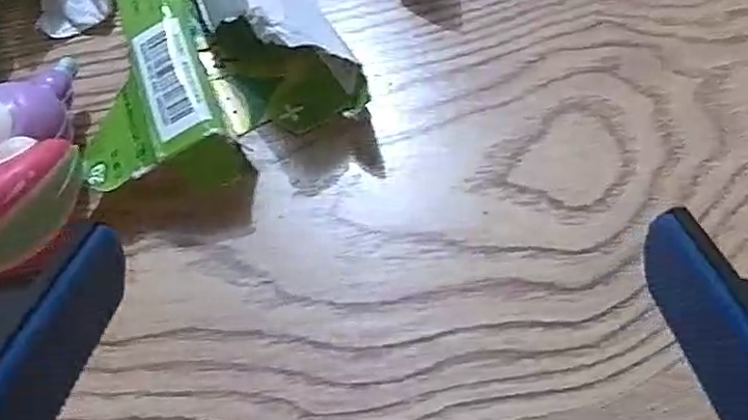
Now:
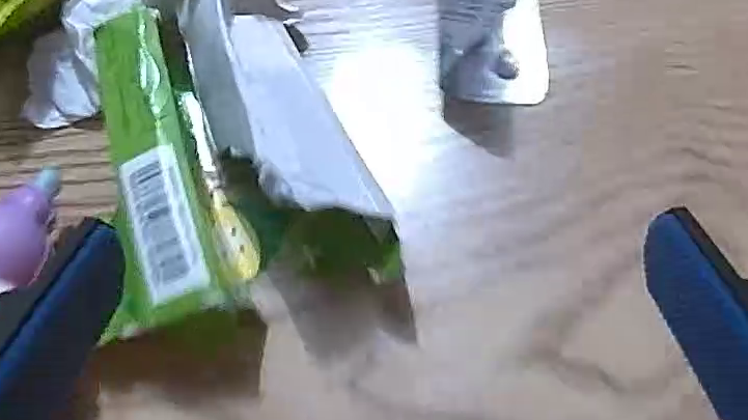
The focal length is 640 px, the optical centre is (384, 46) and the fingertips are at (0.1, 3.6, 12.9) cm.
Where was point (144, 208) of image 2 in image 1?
[153, 68]
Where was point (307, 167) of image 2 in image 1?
[290, 22]
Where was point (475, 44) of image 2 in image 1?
out of view
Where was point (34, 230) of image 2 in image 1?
[56, 102]
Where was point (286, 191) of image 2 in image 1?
[274, 32]
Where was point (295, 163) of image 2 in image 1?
[280, 16]
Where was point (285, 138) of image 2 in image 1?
out of view
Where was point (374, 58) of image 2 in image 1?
out of view
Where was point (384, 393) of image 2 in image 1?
[360, 217]
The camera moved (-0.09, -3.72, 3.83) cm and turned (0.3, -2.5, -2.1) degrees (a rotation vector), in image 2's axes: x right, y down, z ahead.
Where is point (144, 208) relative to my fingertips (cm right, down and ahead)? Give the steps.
In image 1: (153, 68)
Lens distortion: too large to triangulate
Depth ≈ 15.4 cm
Right of the camera ≈ -6.2 cm
Down from the camera ≈ 4.2 cm
From the fingertips = (right, down, depth) - fingertips = (-6.2, 4.2, 15.4) - (0.1, 3.6, 12.9) = (-6.3, 0.6, 2.5) cm
Between the fingers? no
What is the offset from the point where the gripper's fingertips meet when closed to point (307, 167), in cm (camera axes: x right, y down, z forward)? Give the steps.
In image 1: (290, 22)
Lens distortion: small
Without the rotation = (290, 22) rotated by (-0.3, 2.5, 2.1) degrees = (319, 23)
Parallax in y = 23 - 167 = -144 px
Pixels from centre = 23 - 46 = -23 px
Depth = (focal length × move down - pixels from centre × move ahead) / parallax = (640 × (-3.72) - (-23) × 3.83) / (-144) = (-2380.8 - (-88.09)) / (-144) = -2292.71 / (-144) = 15.9 cm
Right of the camera = (x - centre x) × depth / focal length = (307 - 384) × 15.9 / 640 = -1.9 cm
Down from the camera = (y - centre y) × depth / focal length = (167 - 46) × 15.9 / 640 = 3.0 cm
From the fingertips = (right, down, depth) - fingertips = (-1.9, 3.0, 15.9) - (0.1, 3.6, 12.9) = (-2.0, -0.6, 3.0) cm
Between the fingers? no
